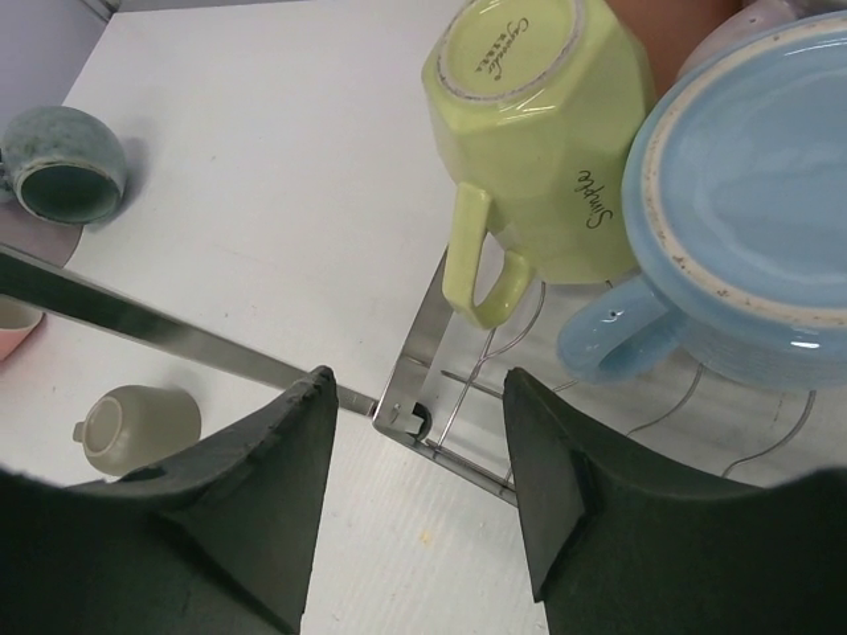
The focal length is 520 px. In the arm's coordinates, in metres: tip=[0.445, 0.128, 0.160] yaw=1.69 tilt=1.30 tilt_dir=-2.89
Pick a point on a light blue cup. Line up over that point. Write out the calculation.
Light blue cup: at (736, 175)
Spot straight below the gripper: (539, 448)
Gap right in the picture ≈ 0.092 m
Gap up in the picture ≈ 0.051 m
Picture right, in the arm's axes = (cos(yaw), sin(yaw)) = (cos(1.69), sin(1.69)) = (-0.119, 0.993)
Picture up, in the arm's axes = (-sin(yaw), cos(yaw)) = (-0.993, -0.119)
Move = gap right × picture right + gap up × picture up = 0.092 × (-0.119, 0.993) + 0.051 × (-0.993, -0.119) = (-0.062, 0.085) m
New position = tip + move = (0.445, 0.128) + (-0.062, 0.085) = (0.383, 0.213) m
Length of the move = √((-0.062)² + 0.085²) = 0.105 m
Lined up already (within 0.02 m)? 0.105 ≥ 0.02, so no
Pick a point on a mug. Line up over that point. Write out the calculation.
Mug: at (539, 85)
Spot straight below the gripper: (539, 448)
Gap right in the picture ≈ 0.046 m
Gap up in the picture ≈ 0.078 m
Picture right, in the arm's axes = (cos(yaw), sin(yaw)) = (cos(1.69), sin(1.69)) = (-0.119, 0.993)
Picture up, in the arm's axes = (-sin(yaw), cos(yaw)) = (-0.993, -0.119)
Move = gap right × picture right + gap up × picture up = 0.046 × (-0.119, 0.993) + 0.078 × (-0.993, -0.119) = (-0.083, 0.036) m
New position = tip + move = (0.445, 0.128) + (-0.083, 0.036) = (0.362, 0.164) m
Length of the move = √((-0.083)² + 0.036²) = 0.090 m
Lined up already (within 0.02 m)? 0.090 ≥ 0.02, so no
